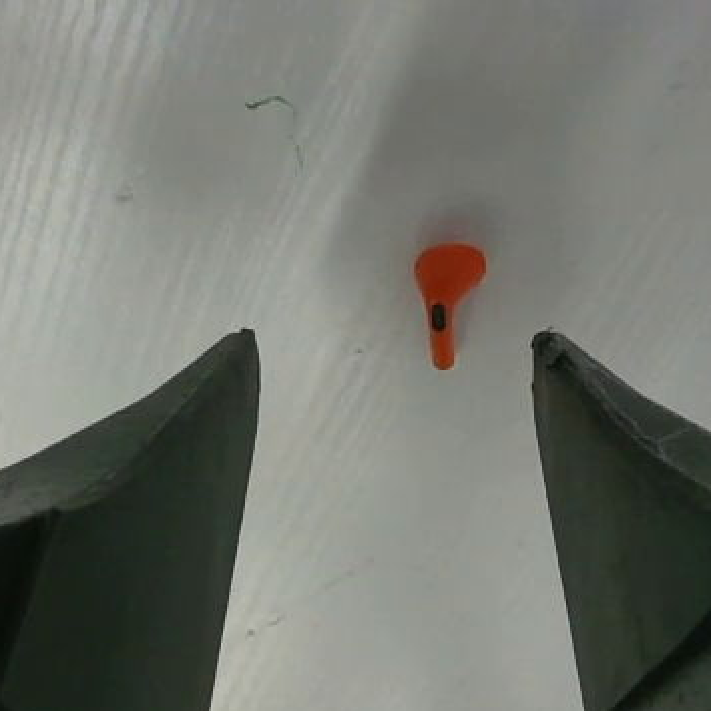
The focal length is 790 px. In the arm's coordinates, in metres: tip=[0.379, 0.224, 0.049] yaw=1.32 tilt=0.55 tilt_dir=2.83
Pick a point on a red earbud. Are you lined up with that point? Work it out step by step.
Red earbud: at (446, 298)
Going straight down, the gripper lands at: (390, 277)
Error right in the picture ≈ 0.012 m
Error up in the picture ≈ -0.001 m
Picture right, in the arm's axes = (cos(yaw), sin(yaw)) = (cos(1.32), sin(1.32)) = (0.248, 0.969)
Picture up, in the arm's axes = (-sin(yaw), cos(yaw)) = (-0.969, 0.248)
Move = error right * picture right + error up * picture up = 0.012 * (0.248, 0.969) + (-0.001) * (-0.969, 0.248) = (0.004, 0.011) m
Goal = tip + move = (0.379, 0.224) + (0.004, 0.011) = (0.383, 0.235) m
Length of the move = sqrt(0.004^2 + 0.011^2) = 0.012 m
Lined up (within 0.02 m)? 0.012 < 0.02, so yes
